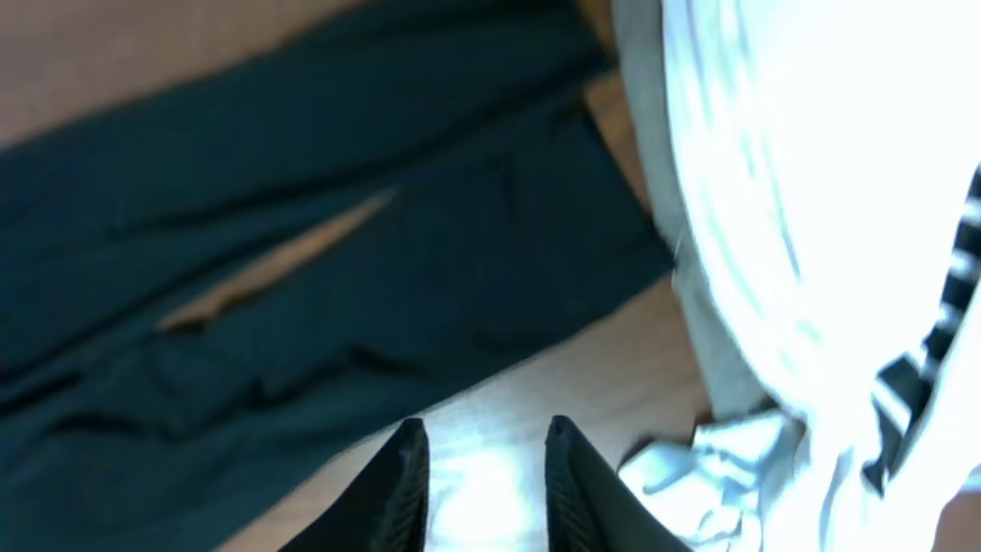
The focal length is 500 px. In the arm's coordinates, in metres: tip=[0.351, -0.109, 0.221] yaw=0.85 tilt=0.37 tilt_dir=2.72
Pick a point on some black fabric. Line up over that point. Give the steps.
Black fabric: at (169, 428)
Going straight down, the gripper lands at: (529, 302)
Offset right in the picture ≈ -0.268 m
Offset up in the picture ≈ -0.101 m
Picture right, in the arm's axes = (cos(yaw), sin(yaw)) = (cos(0.85), sin(0.85)) = (0.660, 0.751)
Picture up, in the arm's axes = (-sin(yaw), cos(yaw)) = (-0.751, 0.660)
Move = offset right × picture right + offset up × picture up = -0.268 × (0.660, 0.751) + (-0.101) × (-0.751, 0.660) = (-0.101, -0.268) m
Target = tip + move = (0.351, -0.109) + (-0.101, -0.268) = (0.250, -0.377) m
Distance to move = √((-0.101)² + (-0.268)²) = 0.286 m
Lined up to begin with (within 0.02 m)? 0.286 ≥ 0.02, so no
